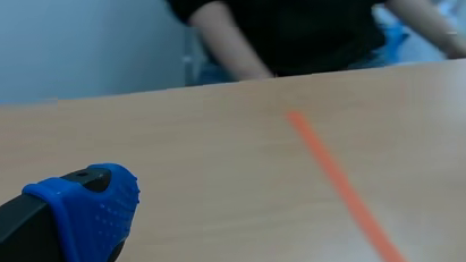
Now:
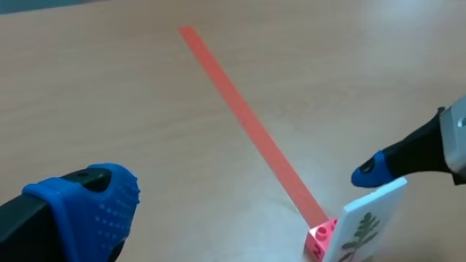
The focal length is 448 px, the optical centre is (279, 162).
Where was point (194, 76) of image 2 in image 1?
[301, 160]
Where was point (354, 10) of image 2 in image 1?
[457, 100]
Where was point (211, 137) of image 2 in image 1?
[320, 224]
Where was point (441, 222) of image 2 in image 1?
out of view
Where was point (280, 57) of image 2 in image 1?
[385, 145]
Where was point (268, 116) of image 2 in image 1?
[376, 205]
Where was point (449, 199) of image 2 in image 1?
out of view
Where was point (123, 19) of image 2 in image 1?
[233, 101]
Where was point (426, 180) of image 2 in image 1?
out of view
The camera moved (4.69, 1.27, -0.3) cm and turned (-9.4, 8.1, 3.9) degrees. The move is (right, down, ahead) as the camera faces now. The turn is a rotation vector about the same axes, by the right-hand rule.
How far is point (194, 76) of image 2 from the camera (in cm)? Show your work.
Match in image 1: (301, 160)
Lens distortion: small
Without the rotation = (301, 160) rotated by (9.4, -8.1, -3.9) degrees = (235, 86)
Shift in x = 235 - 194 = 41 px
Pixels from centre = 235 - 279 = -44 px
Depth = (focal length * move right - pixels from centre * move ahead) / shift = (448 * 4.69 - (-44) * (-0.3)) / 41 = (2101.12 - 13.2) / 41 = 2087.92 / 41 = 50.9 cm
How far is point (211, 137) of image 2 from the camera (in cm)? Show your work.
Match in image 1: (320, 224)
Lens distortion: small
Without the rotation = (320, 224) rotated by (9.4, -8.1, -3.9) degrees = (258, 149)
Shift in x = 258 - 211 = 47 px
Pixels from centre = 258 - 279 = -21 px
Depth = (focal length * move right - pixels from centre * move ahead) / shift = (448 * 4.69 - (-21) * (-0.3)) / 47 = (2101.12 - 6.3) / 47 = 2094.82 / 47 = 44.6 cm
